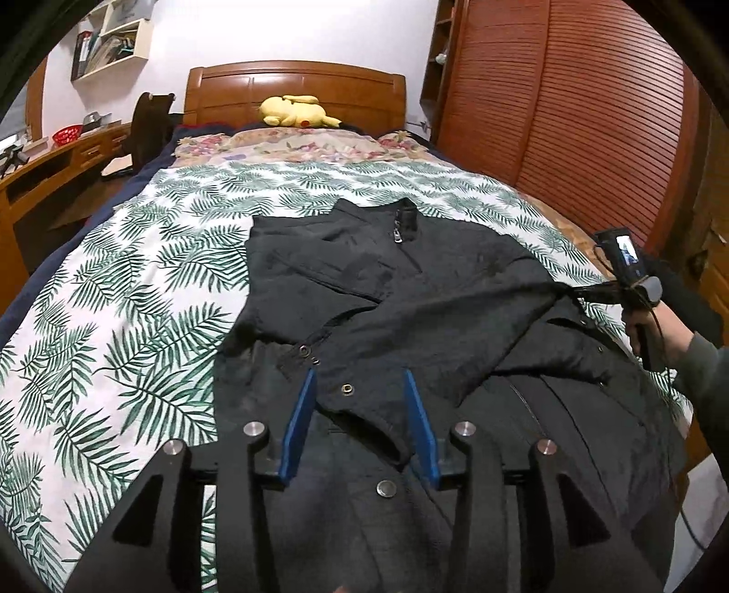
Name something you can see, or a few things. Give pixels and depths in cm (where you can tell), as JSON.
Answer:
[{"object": "desk", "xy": [55, 160]}, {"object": "dark chair", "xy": [148, 128]}, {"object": "black jacket", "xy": [410, 292], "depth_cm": 33.1}, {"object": "louvred wooden wardrobe", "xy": [592, 137]}, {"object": "yellow plush toy", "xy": [296, 112], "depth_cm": 126.2}]

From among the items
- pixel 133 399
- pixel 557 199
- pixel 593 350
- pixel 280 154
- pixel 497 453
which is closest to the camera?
pixel 497 453

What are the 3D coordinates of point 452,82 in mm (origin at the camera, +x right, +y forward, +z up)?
(547, 1234, 1333)

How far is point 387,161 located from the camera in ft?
3.296

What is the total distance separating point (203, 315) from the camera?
10.76 inches

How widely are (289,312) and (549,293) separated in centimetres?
37.0

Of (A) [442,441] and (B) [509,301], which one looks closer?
(A) [442,441]

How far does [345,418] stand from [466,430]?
0.141m

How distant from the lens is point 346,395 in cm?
21.9

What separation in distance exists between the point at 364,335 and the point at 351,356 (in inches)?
0.90

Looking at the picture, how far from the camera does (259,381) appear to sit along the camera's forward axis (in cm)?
22.0

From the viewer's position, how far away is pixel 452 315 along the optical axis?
0.294 meters

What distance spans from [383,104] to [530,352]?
6.227 feet

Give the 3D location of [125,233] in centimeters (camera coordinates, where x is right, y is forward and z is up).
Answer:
(-46.6, 39.2, 13.9)

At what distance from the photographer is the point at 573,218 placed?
78.5 cm

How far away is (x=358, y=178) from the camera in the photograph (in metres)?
0.792

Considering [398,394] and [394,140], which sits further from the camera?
[394,140]

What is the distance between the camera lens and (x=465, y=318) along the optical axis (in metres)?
0.299
